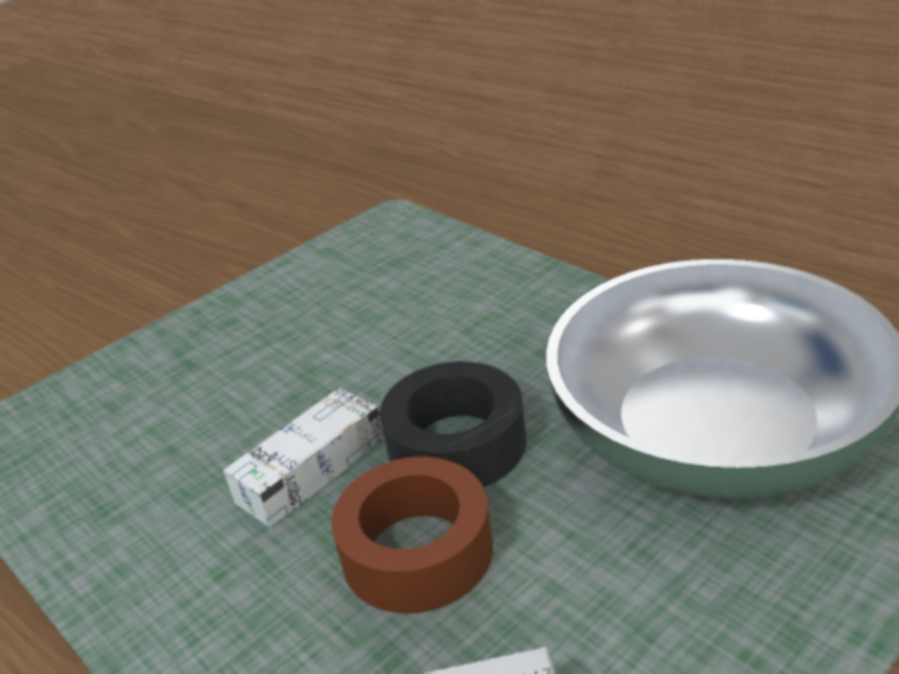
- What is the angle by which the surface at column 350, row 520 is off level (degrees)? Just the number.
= 1
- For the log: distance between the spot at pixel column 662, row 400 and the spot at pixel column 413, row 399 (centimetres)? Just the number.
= 9.1
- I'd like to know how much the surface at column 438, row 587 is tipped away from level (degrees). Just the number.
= 90
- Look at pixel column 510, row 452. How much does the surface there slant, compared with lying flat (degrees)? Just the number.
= 90
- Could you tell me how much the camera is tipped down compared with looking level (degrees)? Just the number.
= 34
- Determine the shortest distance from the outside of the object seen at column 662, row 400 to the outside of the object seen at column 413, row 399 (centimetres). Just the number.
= 1.1
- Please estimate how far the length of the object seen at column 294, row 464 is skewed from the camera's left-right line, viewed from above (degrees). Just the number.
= 48
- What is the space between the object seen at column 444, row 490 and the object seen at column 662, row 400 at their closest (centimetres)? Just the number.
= 3.7
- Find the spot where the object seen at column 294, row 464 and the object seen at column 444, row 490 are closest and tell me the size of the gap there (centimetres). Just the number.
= 2.4
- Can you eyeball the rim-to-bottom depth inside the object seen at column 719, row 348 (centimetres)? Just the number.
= 2.9
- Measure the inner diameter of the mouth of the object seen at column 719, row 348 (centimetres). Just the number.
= 11.1
